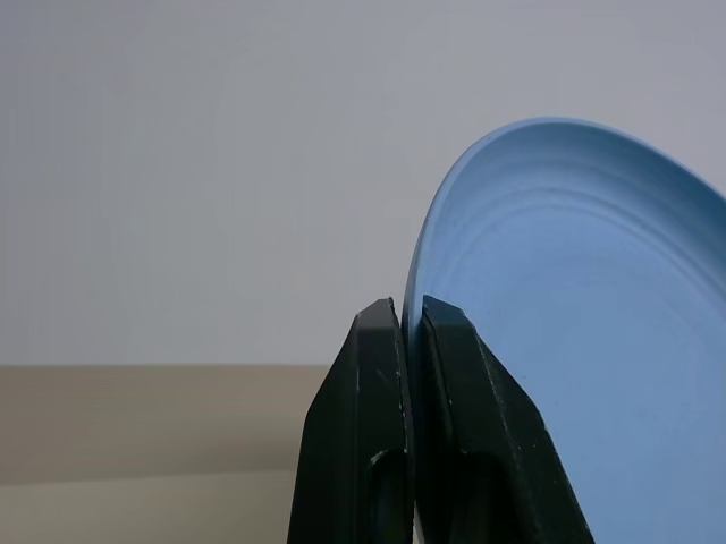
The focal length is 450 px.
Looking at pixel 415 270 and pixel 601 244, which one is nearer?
pixel 415 270

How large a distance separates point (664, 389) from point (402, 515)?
12.9cm

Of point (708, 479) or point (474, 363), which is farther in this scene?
point (708, 479)

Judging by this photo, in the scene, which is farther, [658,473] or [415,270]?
[658,473]

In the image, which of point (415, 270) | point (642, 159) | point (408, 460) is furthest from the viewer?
point (642, 159)

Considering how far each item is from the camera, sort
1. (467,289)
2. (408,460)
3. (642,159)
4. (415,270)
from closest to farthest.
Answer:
(408,460), (415,270), (467,289), (642,159)

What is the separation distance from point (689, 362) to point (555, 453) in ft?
0.437

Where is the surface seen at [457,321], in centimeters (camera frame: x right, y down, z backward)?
(1.7, 0.8, -8.0)

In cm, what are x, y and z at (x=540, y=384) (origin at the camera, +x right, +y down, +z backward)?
(5.2, 3.2, -13.0)

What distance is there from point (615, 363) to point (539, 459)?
0.330ft

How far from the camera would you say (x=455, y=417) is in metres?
0.063

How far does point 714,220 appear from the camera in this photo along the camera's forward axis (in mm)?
176

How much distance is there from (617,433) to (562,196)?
81 mm

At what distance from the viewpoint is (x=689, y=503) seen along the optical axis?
0.424 feet

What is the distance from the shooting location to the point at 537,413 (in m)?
0.066

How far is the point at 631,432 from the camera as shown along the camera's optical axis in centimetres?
13.4

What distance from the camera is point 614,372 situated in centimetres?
14.1

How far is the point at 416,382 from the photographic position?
79 mm

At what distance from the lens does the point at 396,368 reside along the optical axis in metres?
0.070

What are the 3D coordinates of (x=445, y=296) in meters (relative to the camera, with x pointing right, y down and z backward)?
(0.022, 0.006, -0.122)

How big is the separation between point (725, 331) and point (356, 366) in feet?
0.582

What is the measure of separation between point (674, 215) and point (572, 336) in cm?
8.1

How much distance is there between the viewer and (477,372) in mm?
70
